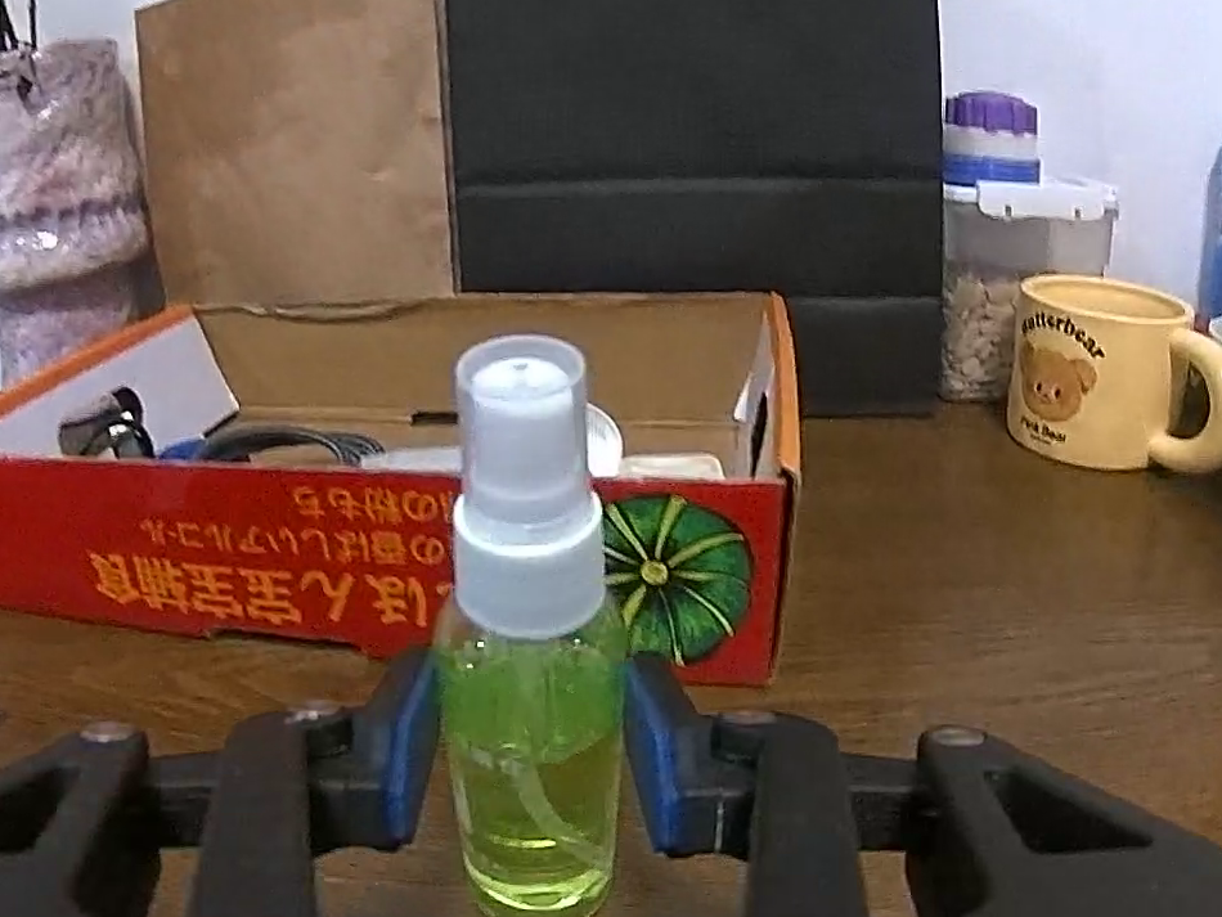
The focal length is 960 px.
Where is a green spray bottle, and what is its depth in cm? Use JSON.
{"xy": [533, 639], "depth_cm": 12.8}
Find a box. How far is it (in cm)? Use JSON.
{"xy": [297, 547], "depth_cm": 29.8}
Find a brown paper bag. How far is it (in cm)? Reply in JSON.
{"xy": [290, 88], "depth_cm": 52.8}
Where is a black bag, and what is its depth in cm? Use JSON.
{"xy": [691, 12], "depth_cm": 44.5}
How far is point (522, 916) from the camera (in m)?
0.158
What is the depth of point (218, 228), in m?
0.565
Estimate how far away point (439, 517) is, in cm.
28.2
